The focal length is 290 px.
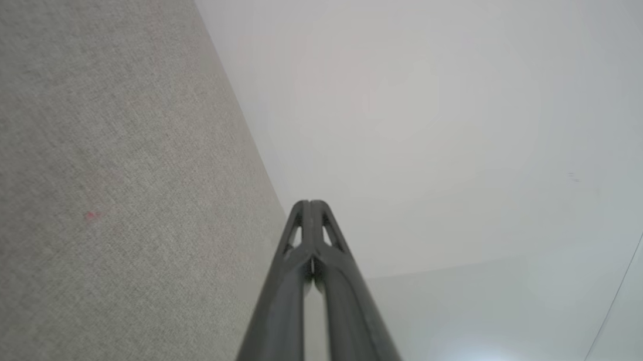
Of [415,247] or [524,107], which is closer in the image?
[524,107]

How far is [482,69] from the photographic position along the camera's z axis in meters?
0.512

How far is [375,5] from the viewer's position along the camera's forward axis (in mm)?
466

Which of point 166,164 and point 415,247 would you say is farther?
point 415,247

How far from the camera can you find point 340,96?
1.858 feet

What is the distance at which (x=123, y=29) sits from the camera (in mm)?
205

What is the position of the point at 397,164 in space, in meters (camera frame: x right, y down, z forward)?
(0.167, -0.038, 0.646)

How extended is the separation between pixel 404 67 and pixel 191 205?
0.448 meters

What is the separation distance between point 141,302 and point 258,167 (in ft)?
0.868

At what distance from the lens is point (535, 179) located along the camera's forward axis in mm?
634

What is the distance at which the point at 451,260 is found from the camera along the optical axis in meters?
0.800

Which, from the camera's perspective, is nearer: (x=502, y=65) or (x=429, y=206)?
(x=502, y=65)

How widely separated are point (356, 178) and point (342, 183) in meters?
0.034

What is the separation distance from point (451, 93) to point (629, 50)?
0.302 metres

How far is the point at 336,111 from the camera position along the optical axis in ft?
1.921

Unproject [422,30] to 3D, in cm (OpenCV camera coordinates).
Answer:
(17.3, -25.8, 48.4)

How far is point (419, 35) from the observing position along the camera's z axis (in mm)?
489

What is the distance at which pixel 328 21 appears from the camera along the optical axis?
19.14 inches

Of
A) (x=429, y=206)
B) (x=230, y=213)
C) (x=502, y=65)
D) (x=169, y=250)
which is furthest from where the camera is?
(x=429, y=206)

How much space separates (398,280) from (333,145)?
18.77 inches

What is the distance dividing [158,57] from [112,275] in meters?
0.180

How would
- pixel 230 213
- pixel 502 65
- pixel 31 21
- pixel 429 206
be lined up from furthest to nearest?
pixel 429 206 > pixel 502 65 > pixel 230 213 > pixel 31 21

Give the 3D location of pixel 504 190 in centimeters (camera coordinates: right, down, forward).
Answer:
(40.6, 2.1, 65.5)
